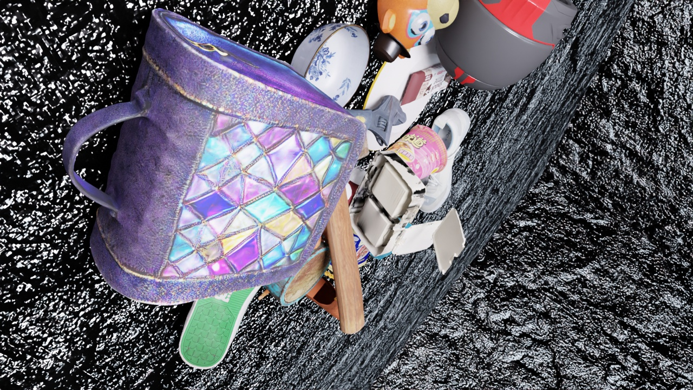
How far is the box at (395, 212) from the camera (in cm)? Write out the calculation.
Opposite edges: (361, 183), (450, 266)
Real size ≈ 18.2 cm
Size in the image = sqrt((450 - 361)^2 + (266 - 183)^2) = 122 px
Focal length ≈ 500 px
Depth = focal length * real size / size in the image = 500 * 18.2 / 122 = 74.6 cm
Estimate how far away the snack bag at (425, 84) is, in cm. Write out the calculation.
Opposite edges: (401, 95), (451, 77)
Real size ≈ 8.6 cm
Size in the image = sqrt((451 - 401)^2 + (95 - 77)^2) = 53 px
Depth = focal length * real size / size in the image = 500 * 8.6 / 53 = 81.1 cm
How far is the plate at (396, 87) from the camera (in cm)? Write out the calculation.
Opposite edges: (432, 40), (376, 150)
Real size ≈ 20.0 cm
Size in the image = sqrt((432 - 376)^2 + (150 - 40)^2) = 123 px
Depth = focal length * real size / size in the image = 500 * 20.0 / 123 = 81.3 cm
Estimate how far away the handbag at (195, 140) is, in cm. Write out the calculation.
Opposite edges: (260, 53), (136, 301)
Real size ≈ 23.6 cm
Size in the image = sqrt((260 - 136)^2 + (301 - 53)^2) = 277 px
Depth = focal length * real size / size in the image = 500 * 23.6 / 277 = 42.6 cm
